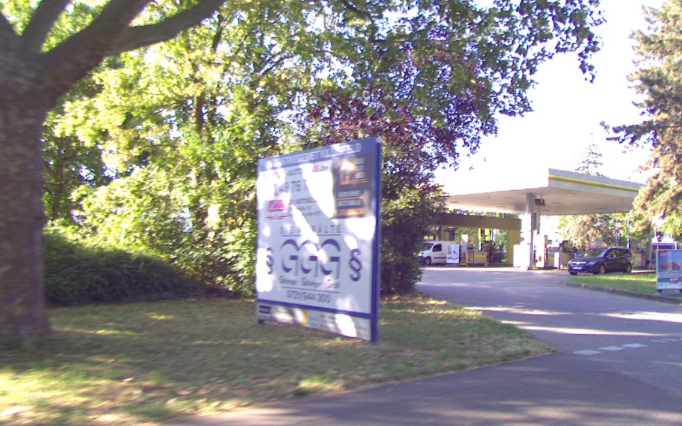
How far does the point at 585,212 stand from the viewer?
195ft

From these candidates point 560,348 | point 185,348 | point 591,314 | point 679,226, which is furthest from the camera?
point 679,226

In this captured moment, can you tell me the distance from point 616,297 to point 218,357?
48.5 ft

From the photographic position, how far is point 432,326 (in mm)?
10340

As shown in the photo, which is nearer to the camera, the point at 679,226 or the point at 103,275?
the point at 103,275

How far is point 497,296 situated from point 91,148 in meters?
15.1

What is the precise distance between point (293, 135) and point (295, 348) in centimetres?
781

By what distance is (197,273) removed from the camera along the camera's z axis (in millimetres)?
16179

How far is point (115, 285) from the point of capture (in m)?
14.3

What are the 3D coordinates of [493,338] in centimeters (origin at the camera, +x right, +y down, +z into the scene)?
(237, 187, 917)

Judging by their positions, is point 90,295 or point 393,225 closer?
point 90,295

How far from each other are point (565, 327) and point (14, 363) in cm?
938

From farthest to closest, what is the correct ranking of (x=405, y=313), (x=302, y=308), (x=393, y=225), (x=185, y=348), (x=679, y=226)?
(x=679, y=226)
(x=393, y=225)
(x=405, y=313)
(x=302, y=308)
(x=185, y=348)

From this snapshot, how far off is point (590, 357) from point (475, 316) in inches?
144

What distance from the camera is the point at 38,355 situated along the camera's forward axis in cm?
697

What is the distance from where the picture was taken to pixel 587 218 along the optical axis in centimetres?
5746

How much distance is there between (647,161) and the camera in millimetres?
25753

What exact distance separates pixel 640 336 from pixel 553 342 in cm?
209

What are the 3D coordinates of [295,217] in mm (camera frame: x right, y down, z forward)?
(-768, 81, 9982)

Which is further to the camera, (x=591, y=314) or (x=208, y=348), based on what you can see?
(x=591, y=314)

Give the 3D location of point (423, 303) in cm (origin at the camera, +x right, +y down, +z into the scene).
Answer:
(195, 206, 1400)

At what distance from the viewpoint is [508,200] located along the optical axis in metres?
46.3

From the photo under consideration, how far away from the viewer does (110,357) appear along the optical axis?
23.8 feet
